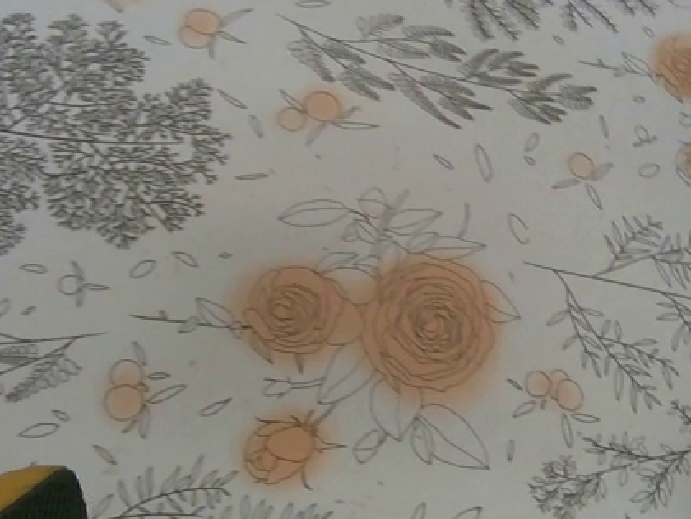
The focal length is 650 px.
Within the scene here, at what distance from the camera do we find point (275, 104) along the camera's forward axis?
0.209 metres

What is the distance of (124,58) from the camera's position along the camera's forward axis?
20.7 centimetres

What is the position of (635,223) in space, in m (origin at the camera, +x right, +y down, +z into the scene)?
(0.099, -0.012, 0.216)

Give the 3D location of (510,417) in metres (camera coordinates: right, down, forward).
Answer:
(0.050, 0.048, 0.194)

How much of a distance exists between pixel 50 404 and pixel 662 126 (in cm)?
21.8

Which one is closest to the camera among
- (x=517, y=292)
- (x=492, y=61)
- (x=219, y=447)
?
(x=219, y=447)

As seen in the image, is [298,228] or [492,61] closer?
[298,228]

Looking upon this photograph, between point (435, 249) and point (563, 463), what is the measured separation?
0.076m

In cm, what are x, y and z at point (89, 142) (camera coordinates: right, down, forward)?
(-7.7, -3.5, 19.9)

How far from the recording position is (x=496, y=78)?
22.3 centimetres

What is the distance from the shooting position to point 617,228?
214 millimetres

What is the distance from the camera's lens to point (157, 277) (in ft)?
0.627

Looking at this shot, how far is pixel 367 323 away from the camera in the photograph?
19.5 cm

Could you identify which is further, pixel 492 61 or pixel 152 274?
pixel 492 61

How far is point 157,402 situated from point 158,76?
101mm

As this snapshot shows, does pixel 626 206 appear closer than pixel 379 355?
No

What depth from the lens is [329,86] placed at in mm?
214

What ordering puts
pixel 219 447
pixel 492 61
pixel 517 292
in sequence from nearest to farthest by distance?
1. pixel 219 447
2. pixel 517 292
3. pixel 492 61

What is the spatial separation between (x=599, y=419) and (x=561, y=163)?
0.085 m

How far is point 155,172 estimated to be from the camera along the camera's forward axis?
7.83 inches

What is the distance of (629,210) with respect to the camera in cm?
21.7

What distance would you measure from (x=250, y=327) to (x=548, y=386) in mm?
93

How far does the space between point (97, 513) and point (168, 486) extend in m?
0.019
